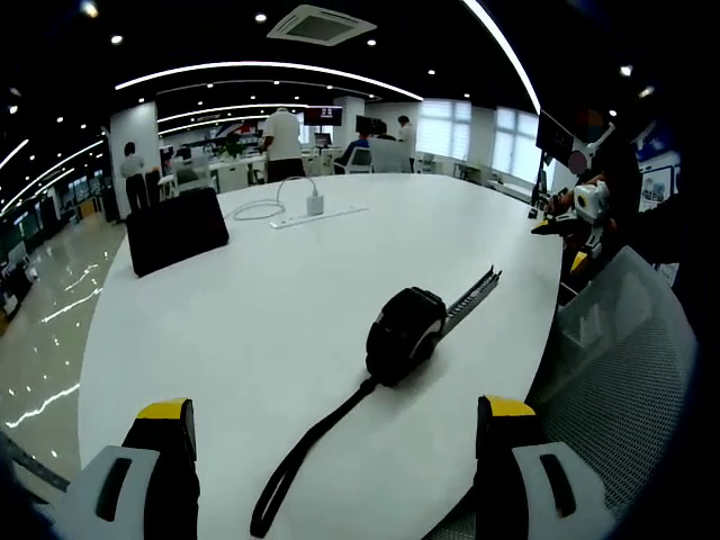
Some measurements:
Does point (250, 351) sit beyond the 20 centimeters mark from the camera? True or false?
True

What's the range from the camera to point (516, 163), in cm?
351.8

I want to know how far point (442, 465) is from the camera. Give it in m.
0.152

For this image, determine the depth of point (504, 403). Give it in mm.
81

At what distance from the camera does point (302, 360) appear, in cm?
24.6

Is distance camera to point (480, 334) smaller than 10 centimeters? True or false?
False

